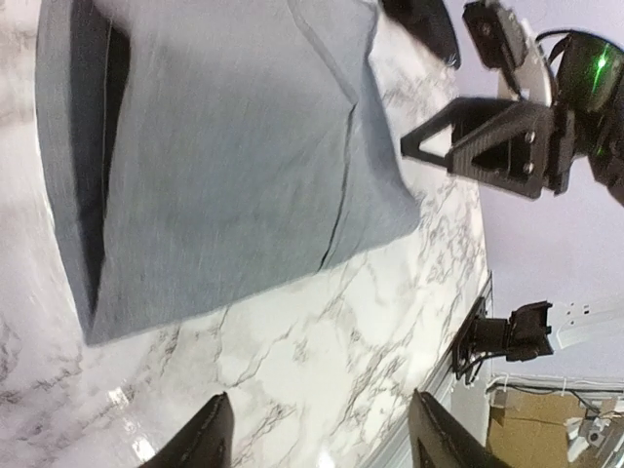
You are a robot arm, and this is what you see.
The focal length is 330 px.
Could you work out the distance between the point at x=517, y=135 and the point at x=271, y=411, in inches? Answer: 9.3in.
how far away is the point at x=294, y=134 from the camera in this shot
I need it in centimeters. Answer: 20.1cm.
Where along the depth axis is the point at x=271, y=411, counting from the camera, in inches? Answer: 7.0in.
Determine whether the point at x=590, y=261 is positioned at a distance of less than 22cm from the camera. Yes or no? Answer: No.
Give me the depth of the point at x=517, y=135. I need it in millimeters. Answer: 183mm.
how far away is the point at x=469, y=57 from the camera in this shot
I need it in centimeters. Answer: 57.0cm.
